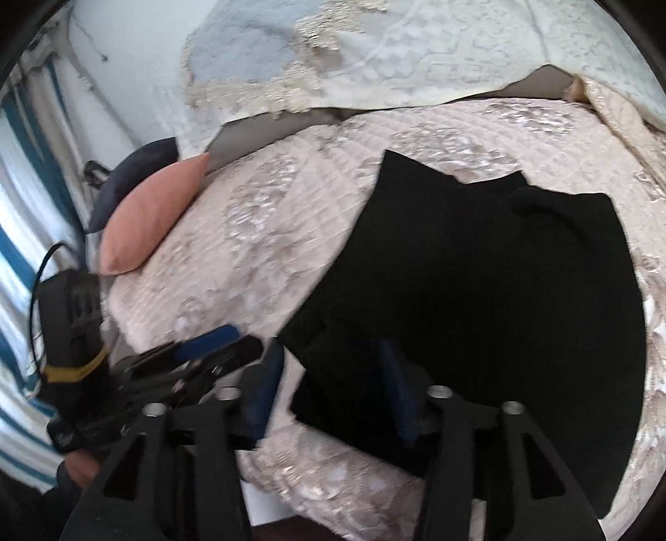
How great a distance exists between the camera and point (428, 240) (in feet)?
0.597

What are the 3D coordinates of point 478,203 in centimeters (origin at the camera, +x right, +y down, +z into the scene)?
(12.1, -6.2, 17.9)

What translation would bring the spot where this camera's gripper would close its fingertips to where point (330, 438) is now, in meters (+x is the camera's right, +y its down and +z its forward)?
(-0.002, 0.062, 0.007)

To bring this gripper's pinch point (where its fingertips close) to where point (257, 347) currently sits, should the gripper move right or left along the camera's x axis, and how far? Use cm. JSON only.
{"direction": "left", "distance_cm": 5.1}

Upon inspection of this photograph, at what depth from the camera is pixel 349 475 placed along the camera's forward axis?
119 mm

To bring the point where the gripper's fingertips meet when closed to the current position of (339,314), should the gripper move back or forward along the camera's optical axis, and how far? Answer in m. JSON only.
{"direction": "forward", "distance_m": 0.052}

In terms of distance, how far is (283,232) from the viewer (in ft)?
1.001

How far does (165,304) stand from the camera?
1.126ft

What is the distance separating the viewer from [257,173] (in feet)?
1.653

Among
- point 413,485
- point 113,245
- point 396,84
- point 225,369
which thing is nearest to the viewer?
point 413,485

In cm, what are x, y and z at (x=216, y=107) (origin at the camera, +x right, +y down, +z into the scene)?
(-33.1, -49.3, 56.0)

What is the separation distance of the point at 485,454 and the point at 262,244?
310mm

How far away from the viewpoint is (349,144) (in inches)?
15.22

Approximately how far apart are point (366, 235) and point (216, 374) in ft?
0.524

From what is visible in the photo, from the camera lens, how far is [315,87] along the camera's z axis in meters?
0.448

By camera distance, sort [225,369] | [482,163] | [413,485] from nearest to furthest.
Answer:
1. [413,485]
2. [225,369]
3. [482,163]

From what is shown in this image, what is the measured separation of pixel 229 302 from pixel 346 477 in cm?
21.4

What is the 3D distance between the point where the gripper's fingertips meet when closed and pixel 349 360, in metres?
0.033

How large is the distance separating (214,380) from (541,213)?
0.259 meters

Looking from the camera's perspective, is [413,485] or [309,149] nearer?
[413,485]

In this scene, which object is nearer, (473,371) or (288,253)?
(473,371)

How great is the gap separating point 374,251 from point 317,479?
0.566 feet

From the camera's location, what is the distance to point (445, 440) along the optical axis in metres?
0.053

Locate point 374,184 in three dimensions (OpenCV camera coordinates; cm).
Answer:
(4.6, -10.2, 26.1)

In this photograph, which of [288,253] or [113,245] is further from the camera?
[113,245]

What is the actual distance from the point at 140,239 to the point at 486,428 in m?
0.677

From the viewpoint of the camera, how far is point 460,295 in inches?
5.77
